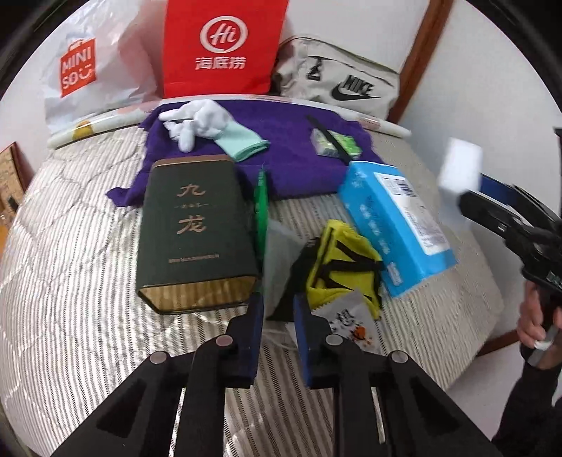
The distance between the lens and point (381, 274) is 0.21 meters.
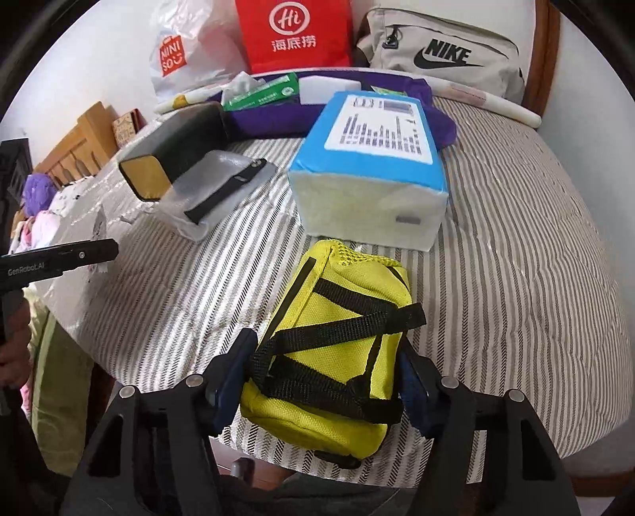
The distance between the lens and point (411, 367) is 0.08 meters.
